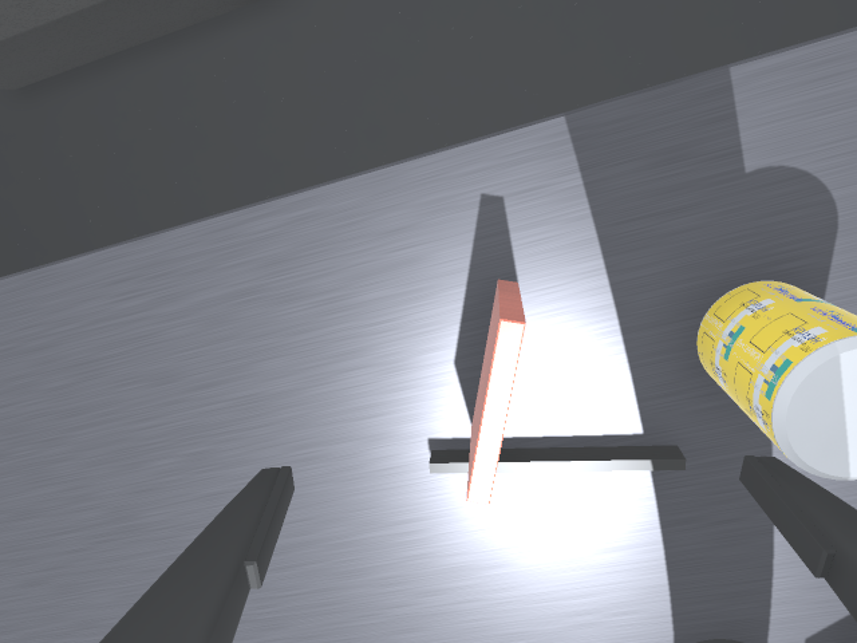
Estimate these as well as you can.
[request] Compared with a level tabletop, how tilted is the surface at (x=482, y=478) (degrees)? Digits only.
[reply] 0
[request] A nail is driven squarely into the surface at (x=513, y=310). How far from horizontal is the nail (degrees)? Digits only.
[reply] 0
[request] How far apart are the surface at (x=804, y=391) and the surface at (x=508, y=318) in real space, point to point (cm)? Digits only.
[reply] 14
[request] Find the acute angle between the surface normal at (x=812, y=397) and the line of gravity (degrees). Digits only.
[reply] 0
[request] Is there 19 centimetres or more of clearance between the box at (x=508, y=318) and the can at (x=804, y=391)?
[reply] No
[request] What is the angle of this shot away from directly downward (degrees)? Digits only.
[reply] 19
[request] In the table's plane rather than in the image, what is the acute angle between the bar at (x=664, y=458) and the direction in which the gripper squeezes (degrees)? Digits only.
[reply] 3
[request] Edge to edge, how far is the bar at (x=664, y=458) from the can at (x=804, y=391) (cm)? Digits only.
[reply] 5
